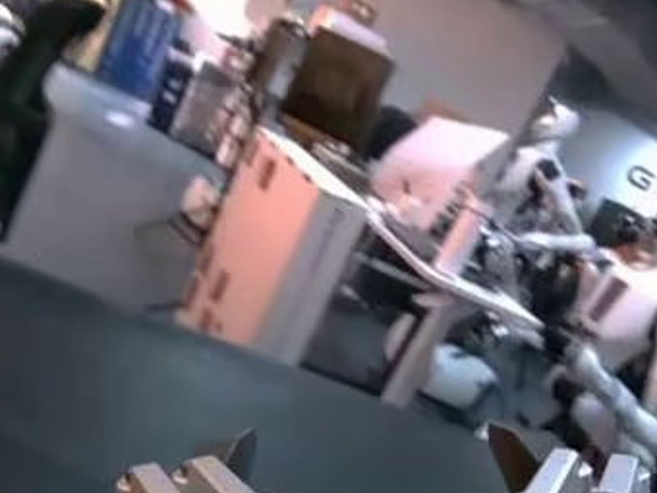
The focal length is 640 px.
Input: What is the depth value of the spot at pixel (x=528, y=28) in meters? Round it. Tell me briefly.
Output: The camera is 8.1m from the spot at pixel (x=528, y=28).
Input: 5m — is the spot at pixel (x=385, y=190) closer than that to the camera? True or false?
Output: True.
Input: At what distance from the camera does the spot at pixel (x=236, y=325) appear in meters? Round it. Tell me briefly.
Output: About 1.4m.
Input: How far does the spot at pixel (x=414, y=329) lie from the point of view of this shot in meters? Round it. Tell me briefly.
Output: Approximately 2.5m.
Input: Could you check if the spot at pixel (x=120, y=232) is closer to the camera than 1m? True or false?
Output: False.
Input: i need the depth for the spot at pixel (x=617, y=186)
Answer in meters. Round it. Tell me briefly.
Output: Its depth is about 7.5m.
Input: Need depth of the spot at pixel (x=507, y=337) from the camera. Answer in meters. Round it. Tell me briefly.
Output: Estimated at 2.3m.
